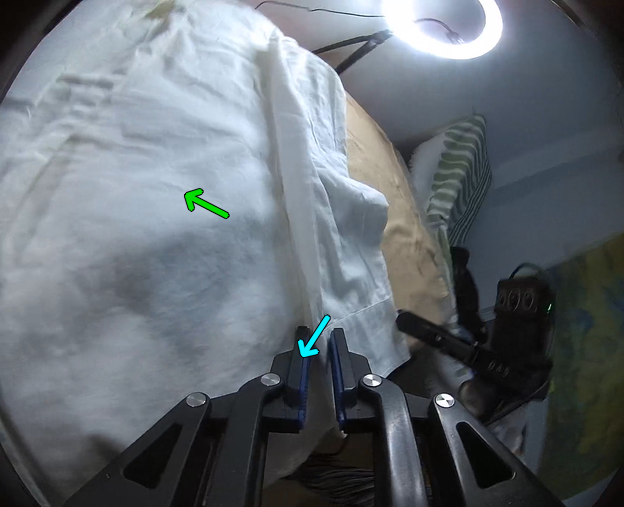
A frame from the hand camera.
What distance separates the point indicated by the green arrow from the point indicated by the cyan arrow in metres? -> 0.082
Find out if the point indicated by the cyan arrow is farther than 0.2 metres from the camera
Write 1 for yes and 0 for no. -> 0
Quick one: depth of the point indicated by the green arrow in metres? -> 0.084
